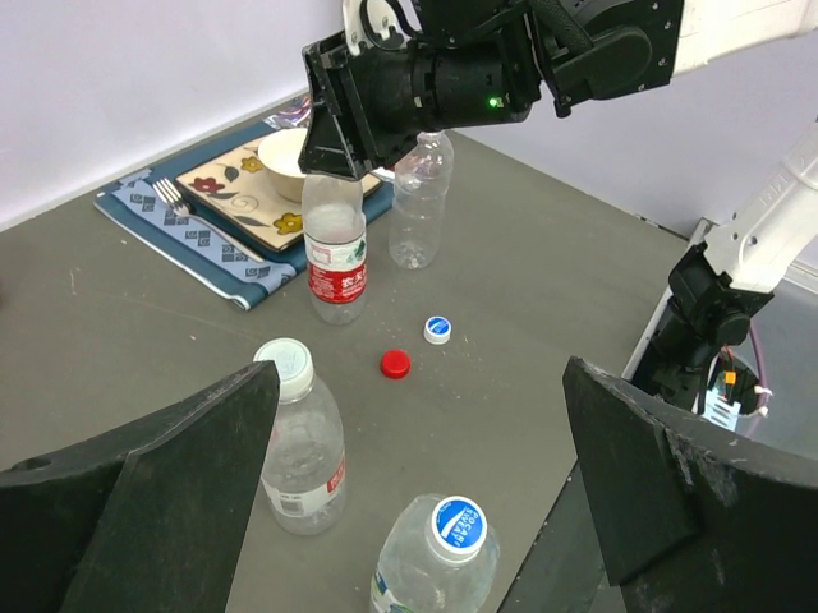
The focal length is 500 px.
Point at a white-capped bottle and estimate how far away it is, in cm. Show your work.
Location: (334, 217)
Edge pixels: (306, 250), (366, 247)
Apparent size = sqrt((366 - 306)**2 + (250 - 247)**2) = 60 px
Physical size ~ 6.1 cm
Distance from the camera = focal length * physical size / apparent size = 500 * 6.1 / 60 = 50.8 cm
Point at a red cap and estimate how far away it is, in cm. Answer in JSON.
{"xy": [396, 363], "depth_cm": 54.1}
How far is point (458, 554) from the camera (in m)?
0.250
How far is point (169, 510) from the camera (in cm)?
8.9
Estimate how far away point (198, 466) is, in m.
0.100
